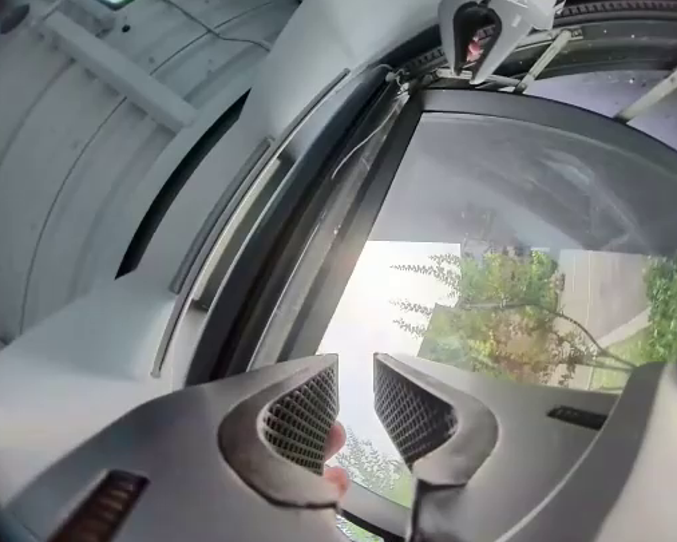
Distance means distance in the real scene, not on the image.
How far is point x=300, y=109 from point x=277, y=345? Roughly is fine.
The 3D distance between point x=300, y=109 and point x=277, y=345 comes to 73 centimeters.
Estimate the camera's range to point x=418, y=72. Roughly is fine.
The distance between the lens and point x=418, y=72 is 27 centimeters.
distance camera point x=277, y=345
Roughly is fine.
The camera is separated from point x=277, y=345 by 23 centimeters.
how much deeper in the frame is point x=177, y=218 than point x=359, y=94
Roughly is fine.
With point x=359, y=94 set to zero depth, point x=177, y=218 sits at 41 centimeters.
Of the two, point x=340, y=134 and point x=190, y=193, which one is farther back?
Comparing point x=190, y=193 and point x=340, y=134, the more distant object is point x=190, y=193.
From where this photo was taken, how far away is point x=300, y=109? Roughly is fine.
Point x=300, y=109 lies at roughly 57 centimeters from the camera.
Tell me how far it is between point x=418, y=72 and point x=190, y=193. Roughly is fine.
A string stretched from point x=418, y=72 to point x=190, y=193 would measure 86 centimeters.
